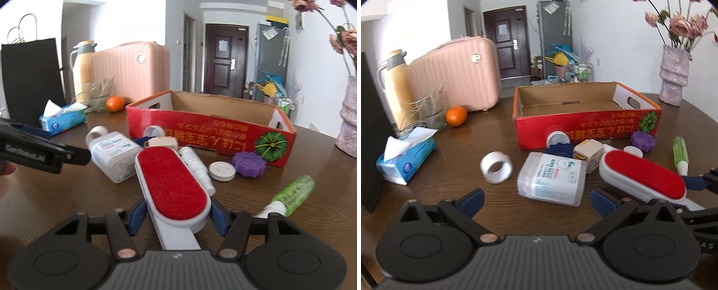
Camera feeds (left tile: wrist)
Input: Camera distance of the counter located at column 61, row 203? In cm, please.
Output: 19.4 centimeters
Input: Who's closer to the camera, the lint brush located at column 173, row 187 or pixel column 158, row 22?
Output: the lint brush located at column 173, row 187
Input: What distance is pixel column 145, row 126 from the camera at? In cm, please.
Output: 35.1 centimeters
